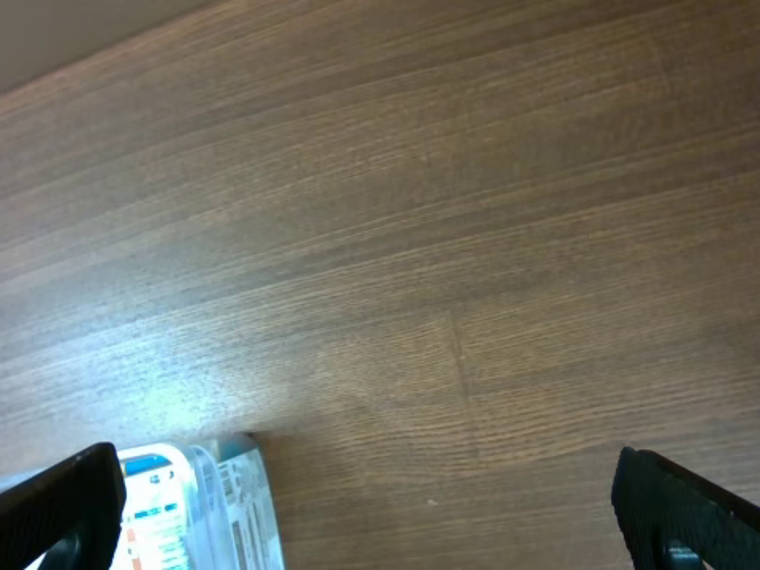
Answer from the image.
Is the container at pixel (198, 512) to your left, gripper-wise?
Yes.

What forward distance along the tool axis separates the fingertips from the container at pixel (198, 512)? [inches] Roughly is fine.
About 5 inches.

